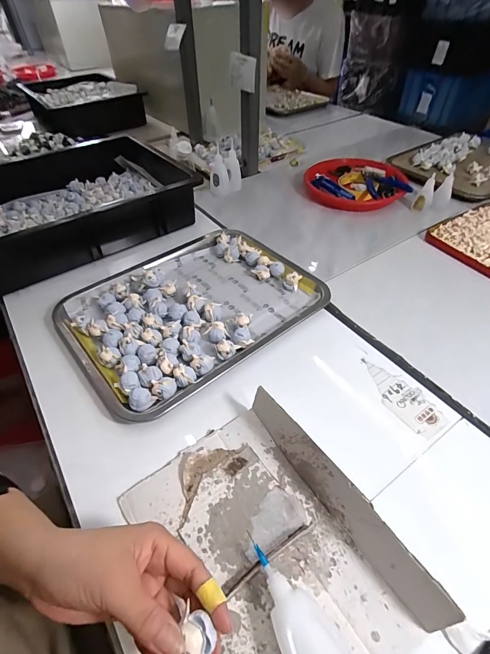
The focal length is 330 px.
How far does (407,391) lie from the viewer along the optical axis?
382mm

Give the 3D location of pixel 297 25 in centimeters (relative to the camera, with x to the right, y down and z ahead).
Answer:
(16.9, -98.6, 114.4)

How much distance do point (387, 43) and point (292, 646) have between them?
2290 millimetres

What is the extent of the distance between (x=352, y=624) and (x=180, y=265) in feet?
1.605

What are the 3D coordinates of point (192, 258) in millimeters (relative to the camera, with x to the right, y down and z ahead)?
(-91, -113, 557)

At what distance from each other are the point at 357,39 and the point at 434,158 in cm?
151.7

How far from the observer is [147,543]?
0.707 feet

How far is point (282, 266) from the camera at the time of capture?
509 millimetres

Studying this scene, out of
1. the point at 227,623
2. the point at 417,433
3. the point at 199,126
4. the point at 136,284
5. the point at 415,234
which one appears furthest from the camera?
the point at 199,126

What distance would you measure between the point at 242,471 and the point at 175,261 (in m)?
0.360

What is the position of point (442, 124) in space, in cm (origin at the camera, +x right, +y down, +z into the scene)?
(104.2, -106.1, 183.3)

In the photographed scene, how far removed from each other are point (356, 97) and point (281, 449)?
2.348 metres

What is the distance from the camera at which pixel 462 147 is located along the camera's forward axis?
32.34 inches

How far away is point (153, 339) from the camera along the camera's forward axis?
1.339ft

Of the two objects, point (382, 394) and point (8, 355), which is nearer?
point (382, 394)

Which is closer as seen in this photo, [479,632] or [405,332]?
[479,632]

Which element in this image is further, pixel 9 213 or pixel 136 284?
pixel 9 213

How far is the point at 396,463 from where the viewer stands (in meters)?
0.327

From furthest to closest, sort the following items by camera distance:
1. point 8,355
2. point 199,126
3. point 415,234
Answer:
1. point 199,126
2. point 8,355
3. point 415,234

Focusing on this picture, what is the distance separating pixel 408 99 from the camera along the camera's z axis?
1814mm

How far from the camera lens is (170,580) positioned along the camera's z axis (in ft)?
0.740

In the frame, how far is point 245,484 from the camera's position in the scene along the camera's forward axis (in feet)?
0.996

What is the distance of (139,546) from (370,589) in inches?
7.35
